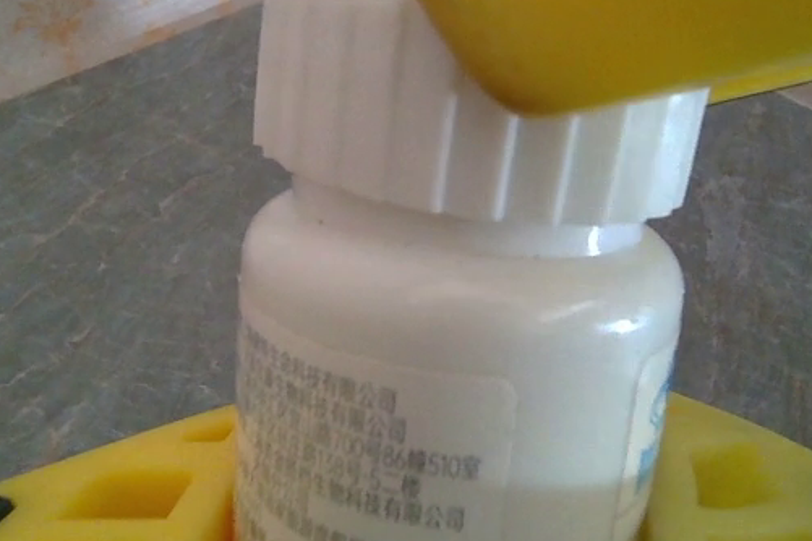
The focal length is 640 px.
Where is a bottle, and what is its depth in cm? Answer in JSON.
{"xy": [449, 345], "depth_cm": 5.3}
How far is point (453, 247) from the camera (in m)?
0.056
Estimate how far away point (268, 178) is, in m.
0.414
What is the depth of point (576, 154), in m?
0.053
